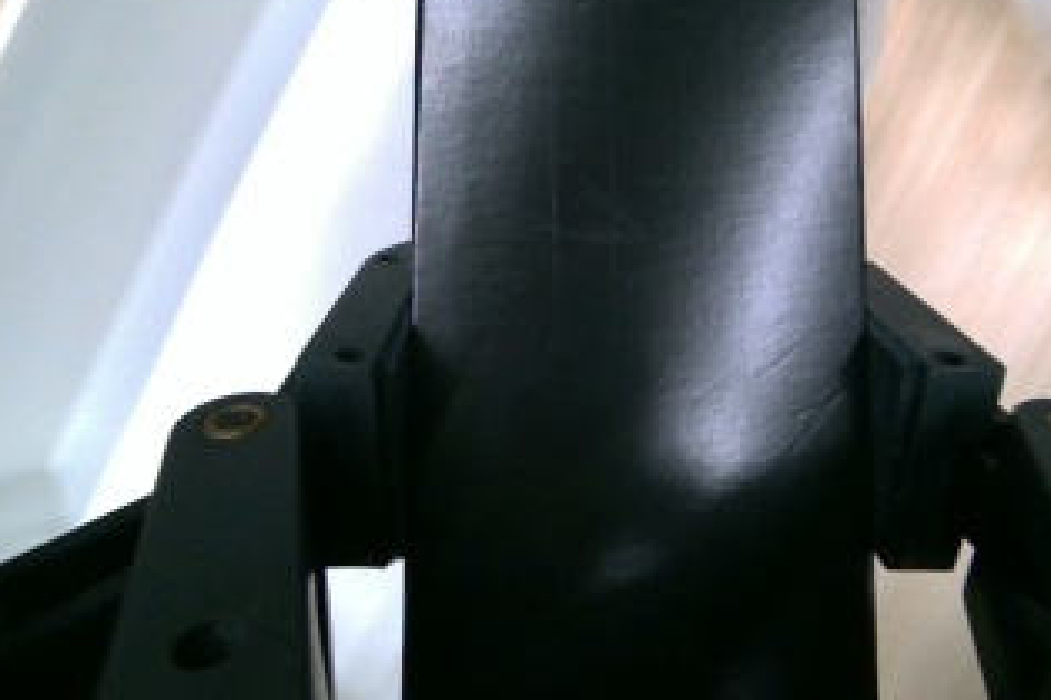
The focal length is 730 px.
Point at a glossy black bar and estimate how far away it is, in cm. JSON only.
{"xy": [640, 490], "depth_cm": 8.5}
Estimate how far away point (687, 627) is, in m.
0.084
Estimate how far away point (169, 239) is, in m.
0.262
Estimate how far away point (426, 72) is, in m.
0.089
